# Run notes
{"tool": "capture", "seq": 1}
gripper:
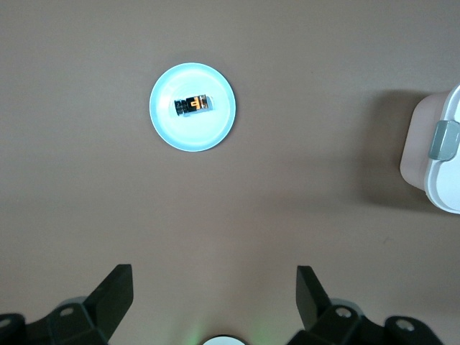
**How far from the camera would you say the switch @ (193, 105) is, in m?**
0.573 meters.

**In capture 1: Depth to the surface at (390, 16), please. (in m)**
0.560 meters.

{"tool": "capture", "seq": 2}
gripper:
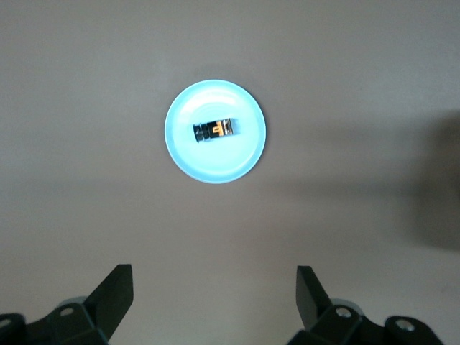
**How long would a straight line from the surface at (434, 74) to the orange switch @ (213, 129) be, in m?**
0.377 meters.

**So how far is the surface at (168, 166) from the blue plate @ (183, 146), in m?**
0.053 meters.

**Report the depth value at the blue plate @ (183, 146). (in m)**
0.522 meters.

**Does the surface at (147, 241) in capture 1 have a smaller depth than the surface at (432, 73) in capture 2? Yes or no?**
No.

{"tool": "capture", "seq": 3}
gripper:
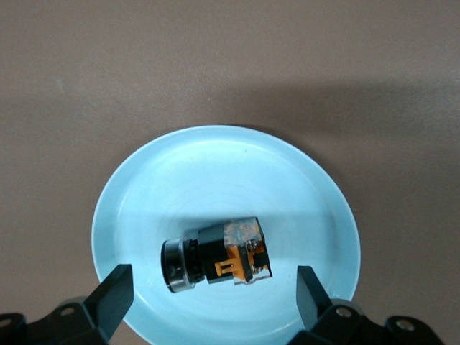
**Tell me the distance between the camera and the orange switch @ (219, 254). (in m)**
0.171 meters.

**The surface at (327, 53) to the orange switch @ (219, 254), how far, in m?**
0.139 meters.

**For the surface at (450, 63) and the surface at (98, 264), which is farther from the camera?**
The surface at (98, 264).

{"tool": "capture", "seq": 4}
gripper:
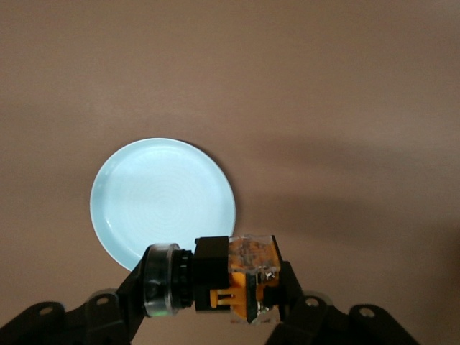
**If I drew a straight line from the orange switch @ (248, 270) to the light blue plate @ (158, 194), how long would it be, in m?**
0.254 meters.

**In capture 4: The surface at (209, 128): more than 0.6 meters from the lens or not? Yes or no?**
No.

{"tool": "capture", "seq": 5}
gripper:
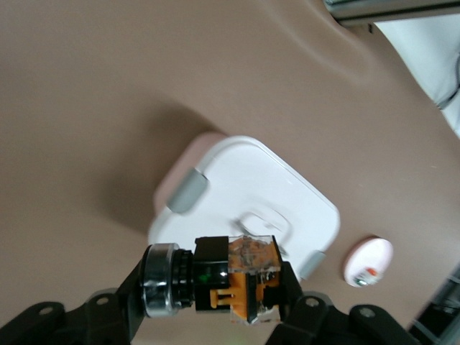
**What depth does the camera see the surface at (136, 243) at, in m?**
0.561 meters.

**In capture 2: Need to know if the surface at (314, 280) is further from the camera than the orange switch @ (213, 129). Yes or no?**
No.

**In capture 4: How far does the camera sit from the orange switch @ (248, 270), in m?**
0.123 meters.

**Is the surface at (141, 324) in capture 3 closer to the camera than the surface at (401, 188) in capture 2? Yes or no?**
Yes.

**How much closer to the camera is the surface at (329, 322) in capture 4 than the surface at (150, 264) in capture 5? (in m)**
0.028 meters.

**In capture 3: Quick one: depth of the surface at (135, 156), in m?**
0.178 meters.

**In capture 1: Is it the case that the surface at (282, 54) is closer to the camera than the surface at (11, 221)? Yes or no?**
Yes.

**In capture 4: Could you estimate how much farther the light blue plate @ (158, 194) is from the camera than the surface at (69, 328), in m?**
0.253 meters.

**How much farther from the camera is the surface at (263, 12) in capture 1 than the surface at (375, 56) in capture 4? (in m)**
0.246 meters.

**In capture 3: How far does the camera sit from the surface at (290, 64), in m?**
0.172 meters.

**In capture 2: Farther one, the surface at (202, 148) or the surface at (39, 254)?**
The surface at (39, 254).

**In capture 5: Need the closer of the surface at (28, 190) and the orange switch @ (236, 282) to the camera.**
The orange switch @ (236, 282).

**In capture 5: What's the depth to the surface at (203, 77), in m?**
0.487 meters.

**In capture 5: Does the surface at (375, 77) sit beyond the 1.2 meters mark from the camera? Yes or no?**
No.

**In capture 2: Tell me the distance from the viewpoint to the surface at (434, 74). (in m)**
0.457 meters.

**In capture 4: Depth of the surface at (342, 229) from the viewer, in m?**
0.357 meters.

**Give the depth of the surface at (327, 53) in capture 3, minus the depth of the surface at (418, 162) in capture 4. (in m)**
-0.170 meters.

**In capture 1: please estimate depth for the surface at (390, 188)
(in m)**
0.627 meters.

